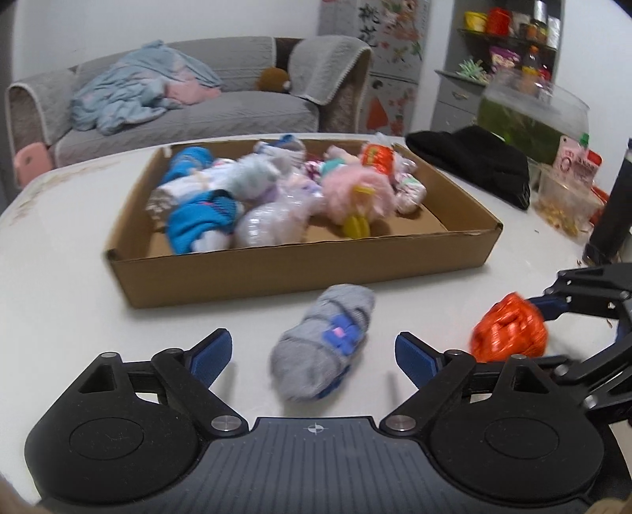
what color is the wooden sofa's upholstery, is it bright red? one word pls Grey
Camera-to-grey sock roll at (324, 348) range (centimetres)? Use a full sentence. The grey sock roll at (324, 348) lies at roughly 13.5 centimetres from the camera.
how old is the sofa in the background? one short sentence Can't tell the sofa's age from a photo.
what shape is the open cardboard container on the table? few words shallow and rectangular
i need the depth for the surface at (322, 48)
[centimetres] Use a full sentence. The surface at (322, 48) is at a depth of 105.6 centimetres.
